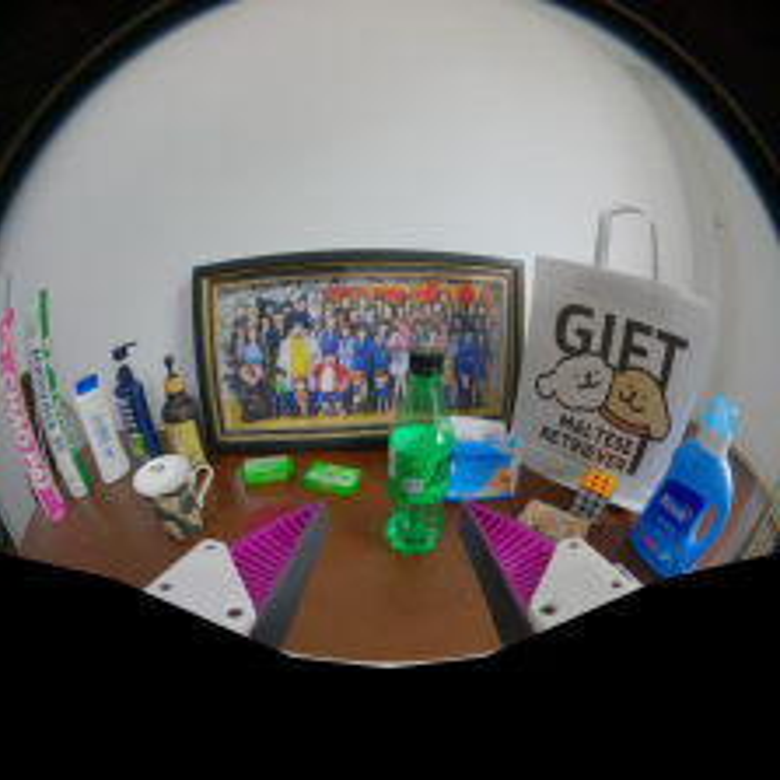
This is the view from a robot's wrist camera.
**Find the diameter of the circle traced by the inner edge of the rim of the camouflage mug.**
9 centimeters

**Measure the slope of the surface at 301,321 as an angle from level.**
76°

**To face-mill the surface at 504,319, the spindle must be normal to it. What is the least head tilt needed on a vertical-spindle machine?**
81°

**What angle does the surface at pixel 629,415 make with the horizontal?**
85°

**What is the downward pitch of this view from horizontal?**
22°

